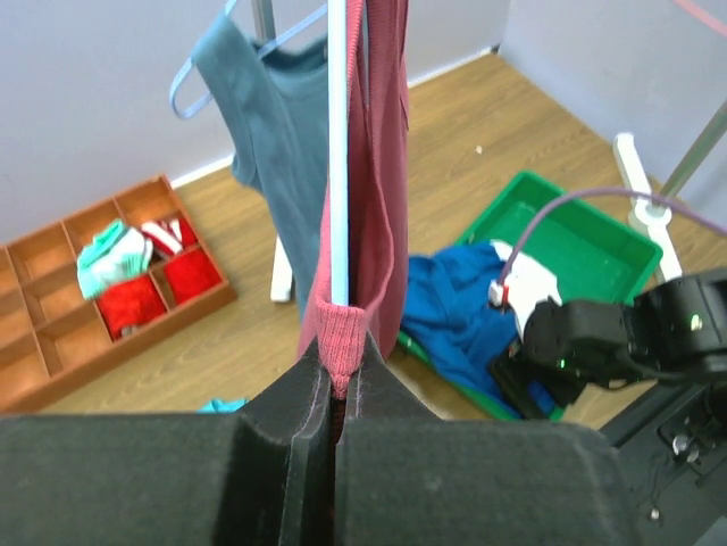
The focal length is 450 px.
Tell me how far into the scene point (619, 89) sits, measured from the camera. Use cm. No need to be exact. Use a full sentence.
The camera is separated from point (619, 89) by 83 centimetres.
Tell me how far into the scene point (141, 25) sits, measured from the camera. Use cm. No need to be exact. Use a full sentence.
The camera is separated from point (141, 25) by 59 centimetres.
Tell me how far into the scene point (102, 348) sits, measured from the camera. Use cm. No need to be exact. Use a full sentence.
The camera is separated from point (102, 348) by 60 centimetres.
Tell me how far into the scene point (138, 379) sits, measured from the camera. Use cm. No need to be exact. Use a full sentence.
The camera is separated from point (138, 379) by 62 centimetres.
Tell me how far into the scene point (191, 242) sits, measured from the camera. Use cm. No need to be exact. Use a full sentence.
The camera is separated from point (191, 242) by 70 centimetres.
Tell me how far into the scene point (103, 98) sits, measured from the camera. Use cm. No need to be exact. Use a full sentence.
The camera is separated from point (103, 98) by 63 centimetres.
